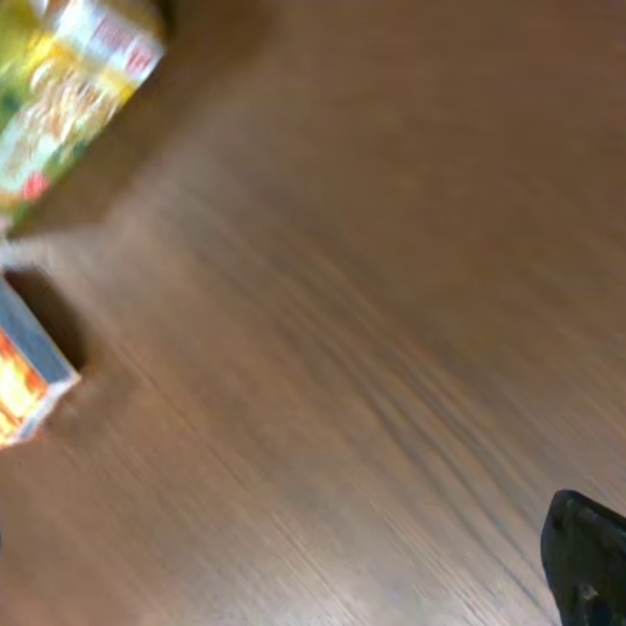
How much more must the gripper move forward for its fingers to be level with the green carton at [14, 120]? about 6.3 in
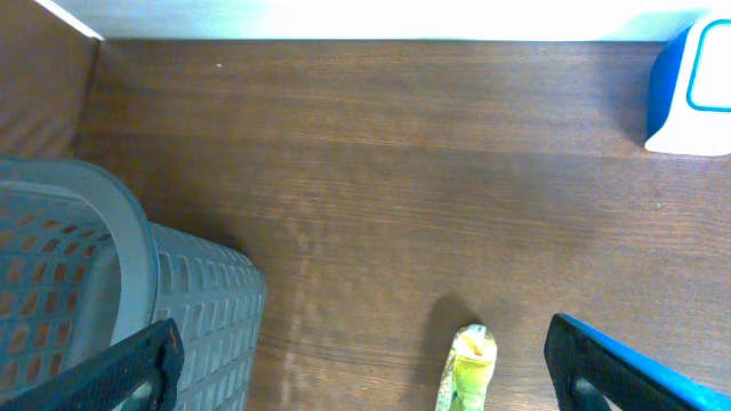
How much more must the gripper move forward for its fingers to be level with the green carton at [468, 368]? about 7.9 in
